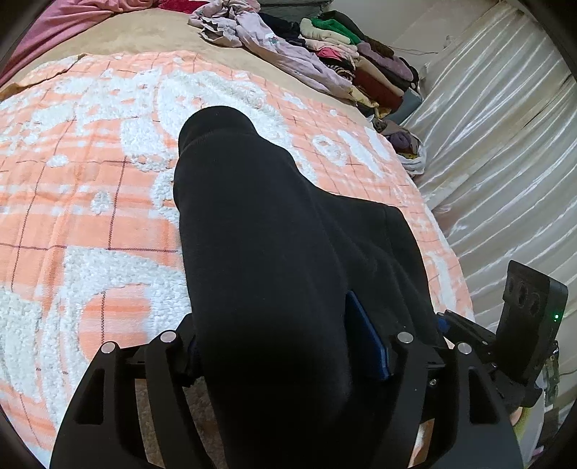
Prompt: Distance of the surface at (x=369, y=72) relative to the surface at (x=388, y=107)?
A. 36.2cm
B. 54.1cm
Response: A. 36.2cm

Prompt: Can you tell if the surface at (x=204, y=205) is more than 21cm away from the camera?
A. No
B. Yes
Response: A. No

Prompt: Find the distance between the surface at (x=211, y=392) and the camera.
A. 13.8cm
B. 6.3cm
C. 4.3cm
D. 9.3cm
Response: B. 6.3cm

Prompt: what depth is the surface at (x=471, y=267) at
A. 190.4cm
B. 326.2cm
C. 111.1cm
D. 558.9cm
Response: C. 111.1cm

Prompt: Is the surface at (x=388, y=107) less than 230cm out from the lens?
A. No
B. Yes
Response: B. Yes

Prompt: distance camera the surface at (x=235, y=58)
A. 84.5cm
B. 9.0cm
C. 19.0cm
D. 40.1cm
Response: D. 40.1cm

